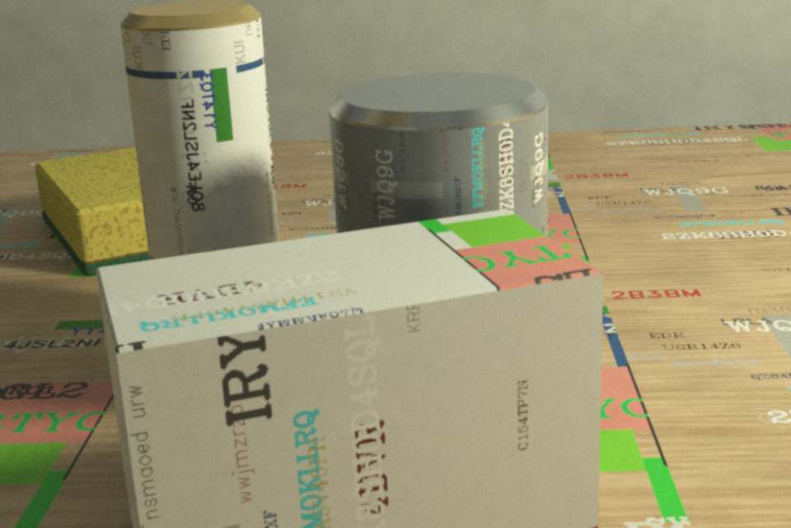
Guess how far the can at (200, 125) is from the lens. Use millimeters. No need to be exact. Approx. 423 millimetres.
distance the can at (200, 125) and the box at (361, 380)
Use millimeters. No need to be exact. Approx. 171 millimetres.
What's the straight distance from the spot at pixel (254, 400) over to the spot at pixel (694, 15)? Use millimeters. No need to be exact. Approx. 775 millimetres.
